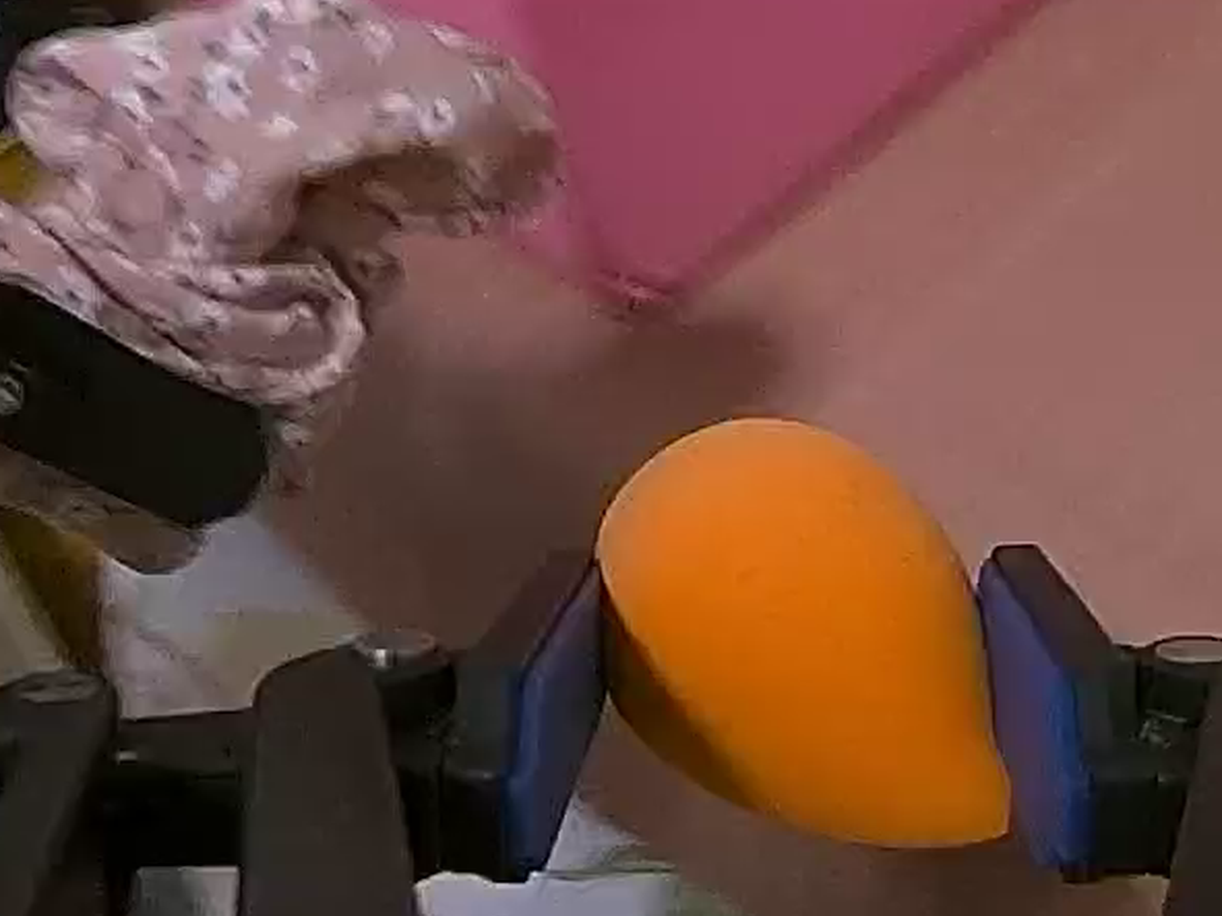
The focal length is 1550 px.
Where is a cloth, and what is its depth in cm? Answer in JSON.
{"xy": [230, 166], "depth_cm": 18.0}
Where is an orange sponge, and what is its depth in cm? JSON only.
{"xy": [792, 613], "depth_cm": 13.1}
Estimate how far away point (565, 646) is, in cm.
12.1
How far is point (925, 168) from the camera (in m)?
0.323
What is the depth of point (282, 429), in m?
0.190
